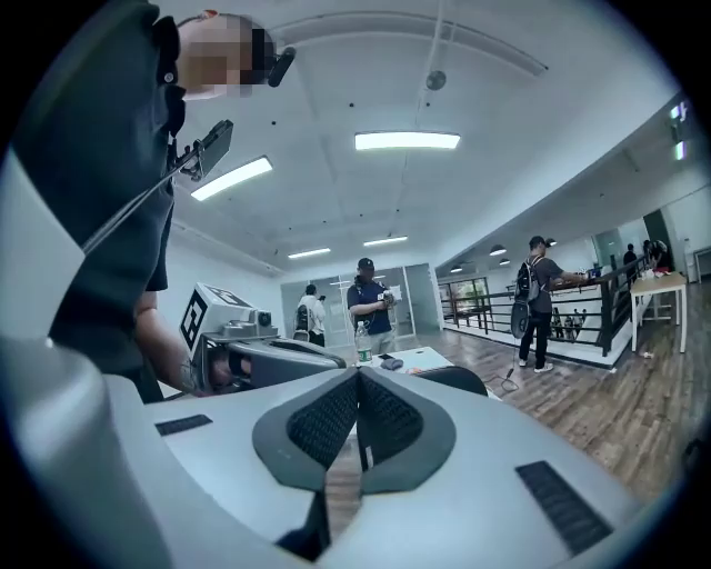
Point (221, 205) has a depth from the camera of 2.79 m.
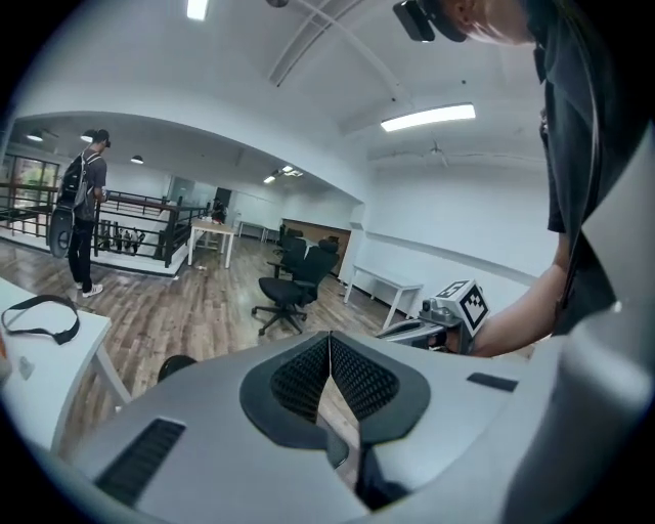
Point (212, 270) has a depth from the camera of 2.38 m.
